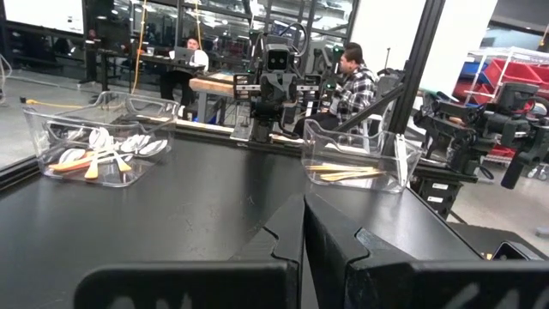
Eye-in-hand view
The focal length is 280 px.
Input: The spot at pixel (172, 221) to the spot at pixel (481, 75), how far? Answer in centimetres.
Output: I'd say 496.8 centimetres.
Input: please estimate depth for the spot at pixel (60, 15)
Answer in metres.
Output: The camera is 4.216 metres from the spot at pixel (60, 15).
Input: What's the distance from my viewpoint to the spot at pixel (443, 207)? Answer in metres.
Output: Looks like 0.820 metres.
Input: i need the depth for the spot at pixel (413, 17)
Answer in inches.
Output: Maybe 175.2 inches.
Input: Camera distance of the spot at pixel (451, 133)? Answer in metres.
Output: About 0.792 metres from the camera.
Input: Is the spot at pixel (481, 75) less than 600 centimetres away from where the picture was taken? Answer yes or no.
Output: yes
